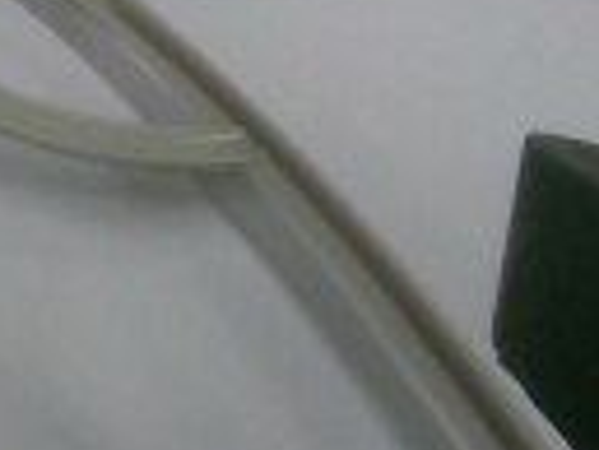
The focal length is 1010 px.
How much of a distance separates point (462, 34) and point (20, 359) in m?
0.123

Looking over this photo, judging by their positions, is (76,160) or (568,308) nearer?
(568,308)

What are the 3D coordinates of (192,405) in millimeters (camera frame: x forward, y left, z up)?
(171, 18, -30)

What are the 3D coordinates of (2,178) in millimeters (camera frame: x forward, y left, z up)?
(183, 55, 8)

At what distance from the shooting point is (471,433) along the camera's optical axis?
0.177 metres

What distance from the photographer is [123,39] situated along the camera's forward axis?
0.197 m

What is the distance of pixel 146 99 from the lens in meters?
0.201

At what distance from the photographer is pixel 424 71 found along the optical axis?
224 mm

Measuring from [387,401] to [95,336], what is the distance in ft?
0.163

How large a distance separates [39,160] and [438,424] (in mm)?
83

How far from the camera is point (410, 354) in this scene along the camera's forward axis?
0.592 ft

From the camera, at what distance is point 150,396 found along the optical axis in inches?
6.68

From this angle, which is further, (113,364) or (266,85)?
(266,85)

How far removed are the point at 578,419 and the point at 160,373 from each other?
0.088 m

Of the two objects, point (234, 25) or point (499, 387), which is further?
point (234, 25)

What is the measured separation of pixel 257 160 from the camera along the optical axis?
7.23 inches

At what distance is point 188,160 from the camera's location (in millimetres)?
181

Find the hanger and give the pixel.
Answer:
(34, 25)
